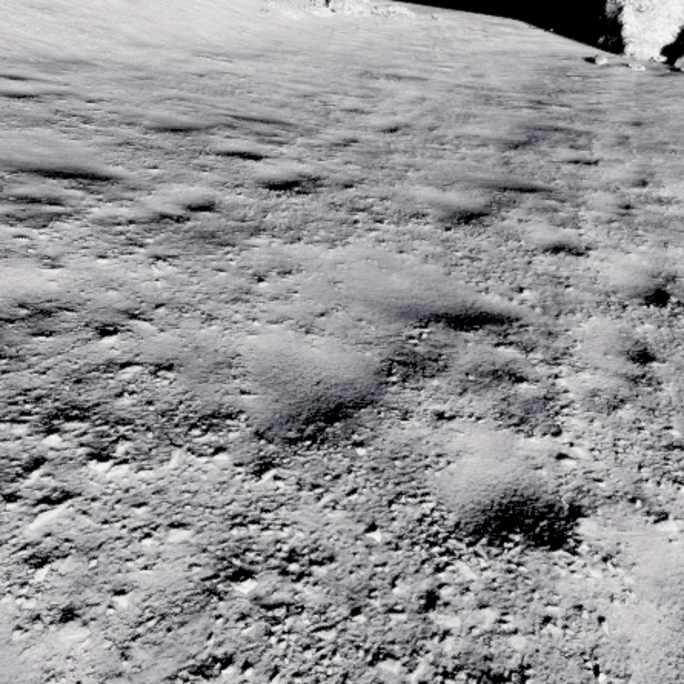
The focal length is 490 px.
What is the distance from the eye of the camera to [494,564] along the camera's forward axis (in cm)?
215

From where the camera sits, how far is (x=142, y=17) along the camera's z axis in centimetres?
1252

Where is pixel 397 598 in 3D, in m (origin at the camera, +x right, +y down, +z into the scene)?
(0.22, 1.04, 1.92)

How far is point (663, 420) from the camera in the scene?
3.36 meters

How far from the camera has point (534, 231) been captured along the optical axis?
6065 millimetres

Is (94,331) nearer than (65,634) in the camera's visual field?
No

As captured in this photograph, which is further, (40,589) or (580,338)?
(580,338)

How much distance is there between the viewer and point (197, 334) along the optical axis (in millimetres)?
3179

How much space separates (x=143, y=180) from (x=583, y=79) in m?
14.1

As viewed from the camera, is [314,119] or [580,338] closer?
[580,338]

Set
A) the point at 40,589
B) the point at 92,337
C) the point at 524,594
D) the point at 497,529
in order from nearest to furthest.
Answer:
1. the point at 40,589
2. the point at 524,594
3. the point at 497,529
4. the point at 92,337

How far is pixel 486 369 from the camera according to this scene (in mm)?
3461

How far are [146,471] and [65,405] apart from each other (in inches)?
25.4

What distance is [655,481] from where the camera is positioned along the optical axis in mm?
2831

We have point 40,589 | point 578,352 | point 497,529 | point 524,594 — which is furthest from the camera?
point 578,352

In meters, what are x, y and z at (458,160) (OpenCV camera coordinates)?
(1.80, -2.80, 8.27)

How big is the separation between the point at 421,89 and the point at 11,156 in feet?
31.9

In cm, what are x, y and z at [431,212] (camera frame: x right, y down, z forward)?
(101, -147, 605)

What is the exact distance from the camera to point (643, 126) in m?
11.4

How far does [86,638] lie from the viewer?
154 cm

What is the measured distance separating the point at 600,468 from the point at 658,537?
0.45 metres

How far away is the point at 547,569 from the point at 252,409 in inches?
64.2

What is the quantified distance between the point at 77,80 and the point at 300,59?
6.32 metres
